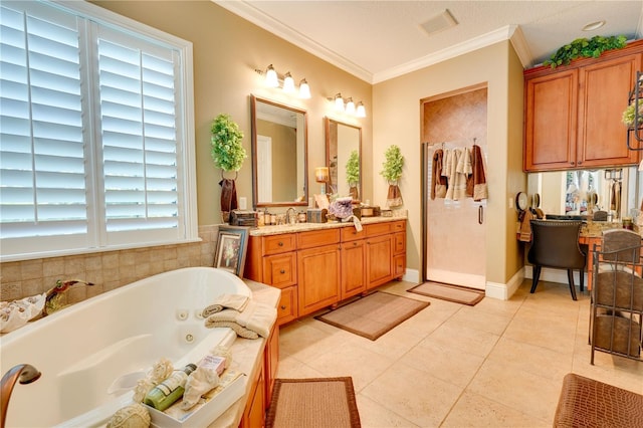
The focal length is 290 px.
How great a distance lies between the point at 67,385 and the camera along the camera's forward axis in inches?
56.2

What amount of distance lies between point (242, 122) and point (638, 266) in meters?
3.29

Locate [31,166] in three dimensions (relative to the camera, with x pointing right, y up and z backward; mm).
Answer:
(-1672, 275, -1669)

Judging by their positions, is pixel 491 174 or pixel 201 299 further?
pixel 491 174

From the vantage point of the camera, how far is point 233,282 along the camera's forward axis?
1.98 metres

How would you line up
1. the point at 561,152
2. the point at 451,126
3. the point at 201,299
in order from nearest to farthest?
the point at 201,299 < the point at 561,152 < the point at 451,126

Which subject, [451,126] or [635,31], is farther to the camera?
[451,126]

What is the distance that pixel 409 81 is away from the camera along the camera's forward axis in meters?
4.02

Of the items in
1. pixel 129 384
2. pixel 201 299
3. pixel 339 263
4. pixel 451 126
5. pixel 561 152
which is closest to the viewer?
pixel 129 384

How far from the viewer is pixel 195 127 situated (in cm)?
242

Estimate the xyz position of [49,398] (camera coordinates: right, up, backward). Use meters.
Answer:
(-1.25, -0.85, -1.33)

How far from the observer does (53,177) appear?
1751 millimetres

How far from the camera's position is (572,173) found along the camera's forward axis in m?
3.82

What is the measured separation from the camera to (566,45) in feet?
11.5

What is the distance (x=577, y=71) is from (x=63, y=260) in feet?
17.8

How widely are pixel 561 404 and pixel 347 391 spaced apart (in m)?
1.09

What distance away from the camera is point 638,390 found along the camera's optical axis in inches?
70.5

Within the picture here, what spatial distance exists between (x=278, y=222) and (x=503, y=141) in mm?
2709

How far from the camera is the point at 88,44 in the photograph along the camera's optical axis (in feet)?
6.17

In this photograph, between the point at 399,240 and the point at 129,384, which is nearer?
the point at 129,384

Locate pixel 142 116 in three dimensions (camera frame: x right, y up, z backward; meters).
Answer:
(-1.31, 0.72, -2.12)

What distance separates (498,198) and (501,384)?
2183 mm

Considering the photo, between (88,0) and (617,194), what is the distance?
17.9ft
